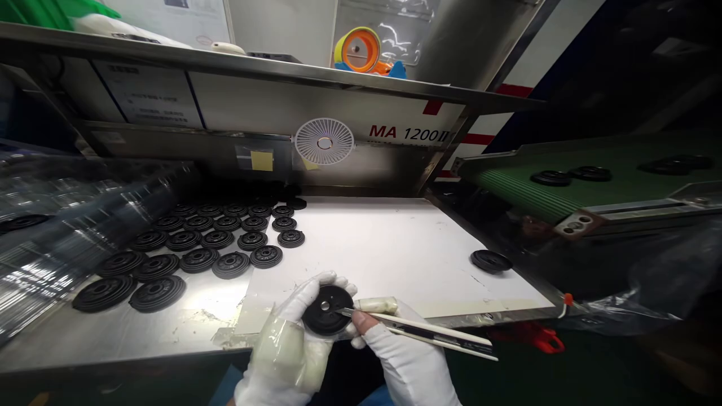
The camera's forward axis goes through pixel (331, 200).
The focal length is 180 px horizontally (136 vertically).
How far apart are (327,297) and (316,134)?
1.419 ft

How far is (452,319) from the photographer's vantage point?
299mm

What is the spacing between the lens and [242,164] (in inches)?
23.79

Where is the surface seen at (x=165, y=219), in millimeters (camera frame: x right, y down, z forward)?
(-396, 61, 423)

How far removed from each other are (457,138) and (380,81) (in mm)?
424

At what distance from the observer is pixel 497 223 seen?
2.680 feet

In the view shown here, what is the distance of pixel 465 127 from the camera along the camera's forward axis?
0.551 meters

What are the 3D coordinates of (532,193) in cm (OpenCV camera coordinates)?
(44.5, -2.1, 38.8)

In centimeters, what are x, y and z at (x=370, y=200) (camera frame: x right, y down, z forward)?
(14.5, 0.2, 62.9)

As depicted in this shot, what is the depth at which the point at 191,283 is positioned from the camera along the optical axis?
1.013 ft

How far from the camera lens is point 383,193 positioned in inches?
48.13

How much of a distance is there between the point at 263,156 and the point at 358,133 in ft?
1.160

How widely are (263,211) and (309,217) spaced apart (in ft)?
0.430

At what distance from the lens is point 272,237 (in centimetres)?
42.4

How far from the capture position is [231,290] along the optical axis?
0.983 feet

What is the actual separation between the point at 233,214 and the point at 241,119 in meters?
0.493

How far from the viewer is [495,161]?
2.063 ft

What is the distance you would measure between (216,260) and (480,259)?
0.563 m
